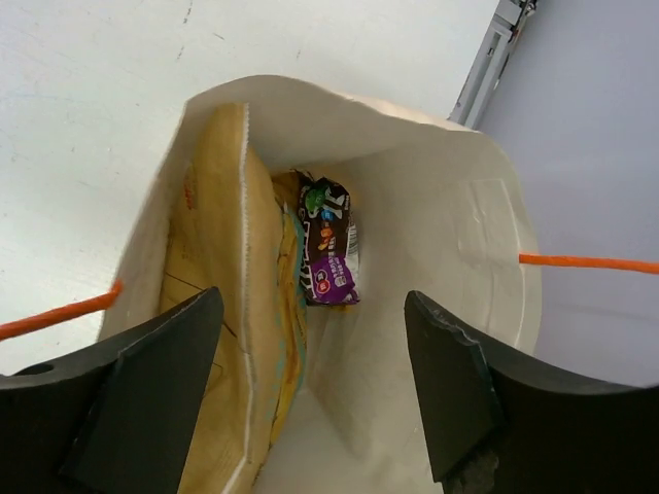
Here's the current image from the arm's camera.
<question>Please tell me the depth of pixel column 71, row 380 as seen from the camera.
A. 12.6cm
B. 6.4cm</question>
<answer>B. 6.4cm</answer>
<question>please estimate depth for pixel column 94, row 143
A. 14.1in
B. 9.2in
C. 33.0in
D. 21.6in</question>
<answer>A. 14.1in</answer>
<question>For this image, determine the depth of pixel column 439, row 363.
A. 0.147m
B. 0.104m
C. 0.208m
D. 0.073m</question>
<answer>B. 0.104m</answer>
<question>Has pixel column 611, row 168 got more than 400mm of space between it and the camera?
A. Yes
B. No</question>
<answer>B. No</answer>
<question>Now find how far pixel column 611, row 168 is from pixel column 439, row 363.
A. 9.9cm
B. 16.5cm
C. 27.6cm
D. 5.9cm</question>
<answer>C. 27.6cm</answer>
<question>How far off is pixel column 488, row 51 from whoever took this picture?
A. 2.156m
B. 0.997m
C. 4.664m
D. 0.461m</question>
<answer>D. 0.461m</answer>
